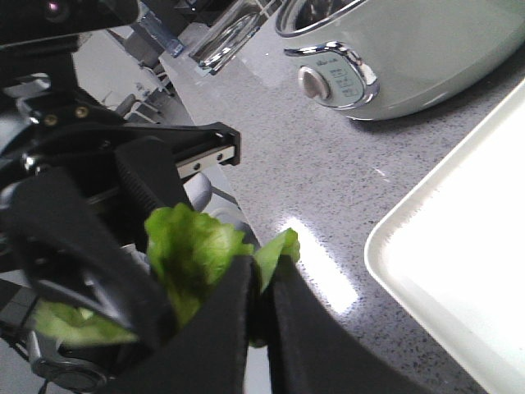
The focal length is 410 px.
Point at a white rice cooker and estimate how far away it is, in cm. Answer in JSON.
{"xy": [372, 59], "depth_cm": 34.4}
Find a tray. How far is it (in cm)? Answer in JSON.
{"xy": [445, 252], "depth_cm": 28.0}
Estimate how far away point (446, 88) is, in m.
0.348
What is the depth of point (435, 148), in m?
0.360
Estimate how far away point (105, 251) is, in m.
0.128
